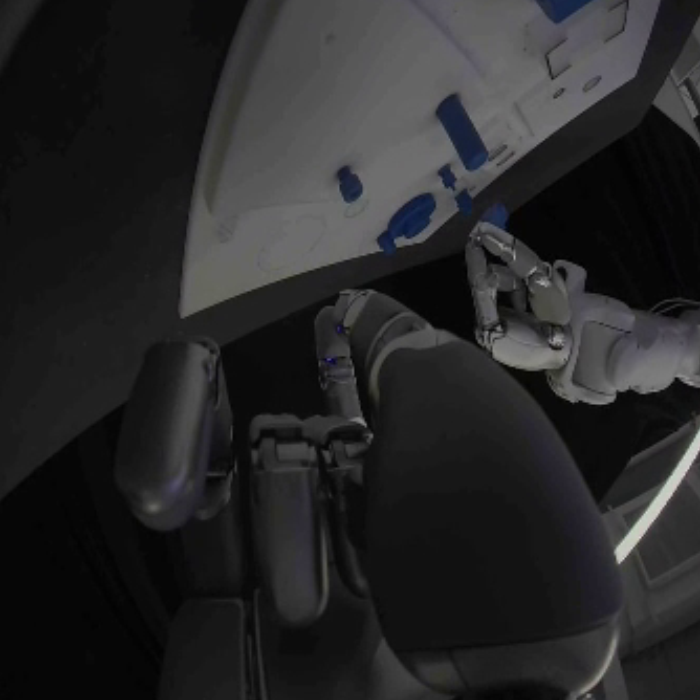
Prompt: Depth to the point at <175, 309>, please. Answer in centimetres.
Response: Its depth is about 20.1 centimetres.

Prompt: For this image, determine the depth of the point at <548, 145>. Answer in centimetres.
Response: About 32.3 centimetres.

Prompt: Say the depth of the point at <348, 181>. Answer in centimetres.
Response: Maybe 15.4 centimetres.

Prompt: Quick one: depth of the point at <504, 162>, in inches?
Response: 11.6 inches.

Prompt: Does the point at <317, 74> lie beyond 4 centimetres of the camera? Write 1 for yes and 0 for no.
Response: 1

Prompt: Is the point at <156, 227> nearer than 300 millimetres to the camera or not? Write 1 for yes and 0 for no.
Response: 1

